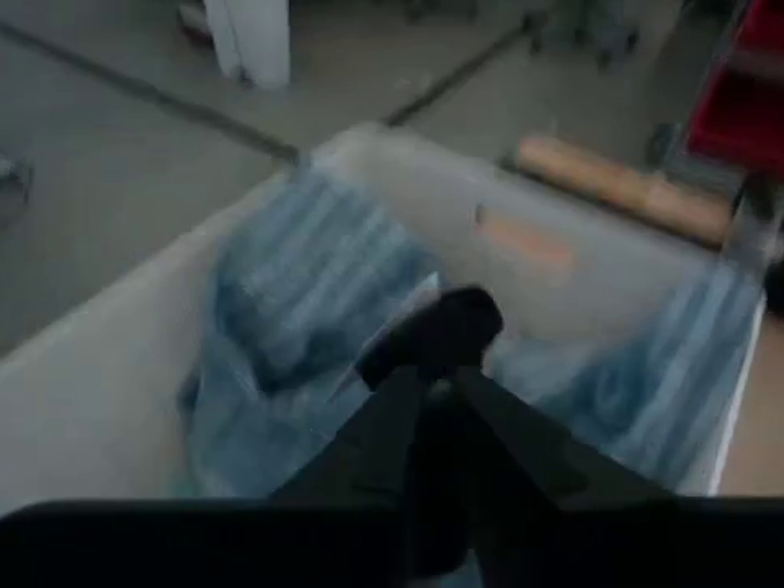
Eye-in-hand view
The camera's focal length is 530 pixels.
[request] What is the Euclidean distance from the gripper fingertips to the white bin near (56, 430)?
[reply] 0.243 m
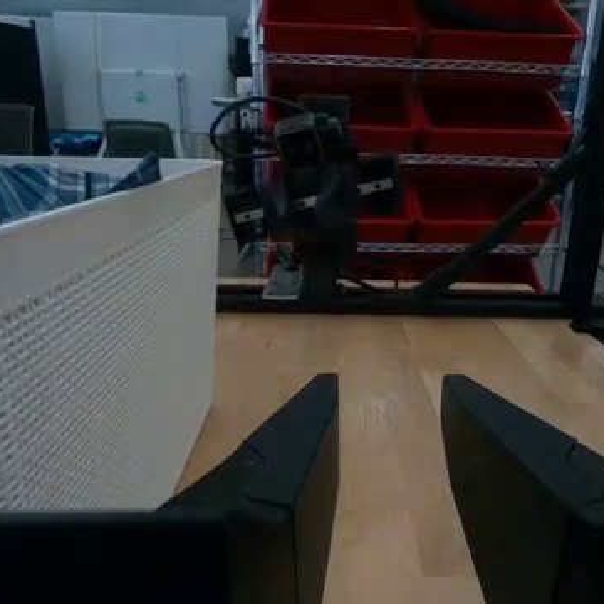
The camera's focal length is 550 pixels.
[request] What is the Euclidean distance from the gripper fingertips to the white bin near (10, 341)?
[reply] 0.123 m
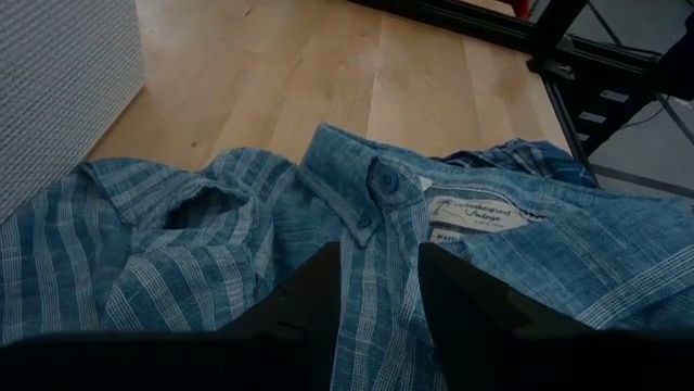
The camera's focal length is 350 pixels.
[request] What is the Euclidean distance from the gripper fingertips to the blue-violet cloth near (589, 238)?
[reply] 0.099 m
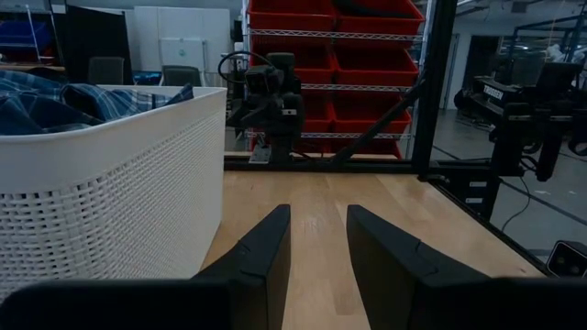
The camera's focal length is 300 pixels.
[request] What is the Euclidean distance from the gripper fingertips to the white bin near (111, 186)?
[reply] 0.123 m
